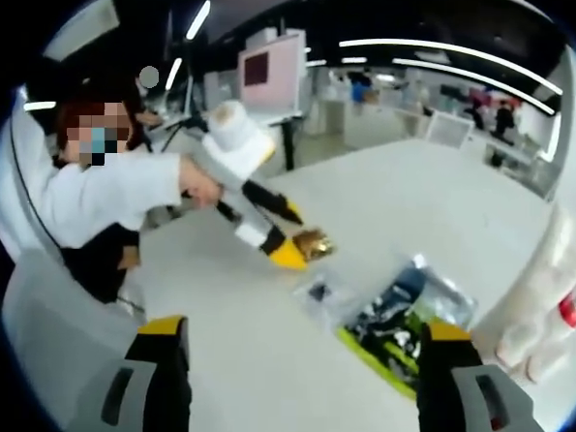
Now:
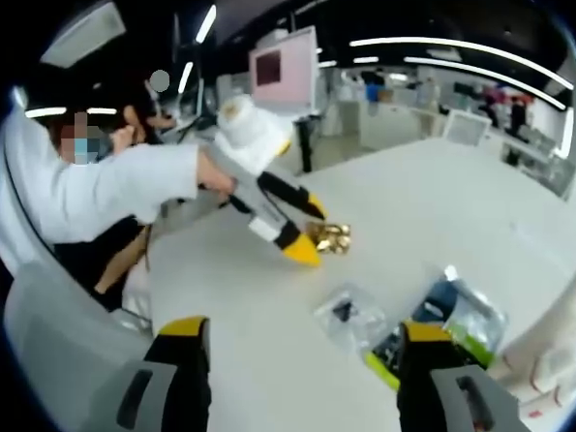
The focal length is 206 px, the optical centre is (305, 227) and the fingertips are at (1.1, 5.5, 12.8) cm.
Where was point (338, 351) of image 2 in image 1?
[313, 328]
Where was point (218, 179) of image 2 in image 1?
[203, 186]
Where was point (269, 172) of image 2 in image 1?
[253, 181]
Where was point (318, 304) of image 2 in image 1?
[295, 286]
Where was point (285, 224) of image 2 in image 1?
[271, 229]
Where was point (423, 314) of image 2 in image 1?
[391, 296]
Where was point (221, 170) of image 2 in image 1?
[207, 176]
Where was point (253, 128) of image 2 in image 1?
[242, 132]
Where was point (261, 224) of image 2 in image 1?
[248, 229]
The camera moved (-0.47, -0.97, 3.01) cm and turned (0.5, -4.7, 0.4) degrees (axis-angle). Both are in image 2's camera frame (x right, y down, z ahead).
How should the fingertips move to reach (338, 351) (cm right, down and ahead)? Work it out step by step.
Same point in image 1: (313, 328)
Lens distortion: too large to triangulate
Depth ~ 16.5 cm
Right of the camera ~ 3.1 cm
Down from the camera ~ 11.5 cm
Offset = (right, down, depth) - fingertips = (3.1, 11.5, 16.5) - (1.1, 5.5, 12.8) = (2.0, 6.0, 3.7) cm
Is that point where the fingertips would close? no
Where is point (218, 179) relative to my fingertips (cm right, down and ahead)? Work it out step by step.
Same point in image 1: (203, 186)
Lens distortion: too large to triangulate
Depth ~ 20.5 cm
Right of the camera ~ -9.4 cm
Down from the camera ~ -5.1 cm
Offset = (right, down, depth) - fingertips = (-9.4, -5.1, 20.5) - (1.1, 5.5, 12.8) = (-10.5, -10.6, 7.7) cm
Is that point where the fingertips would close? no
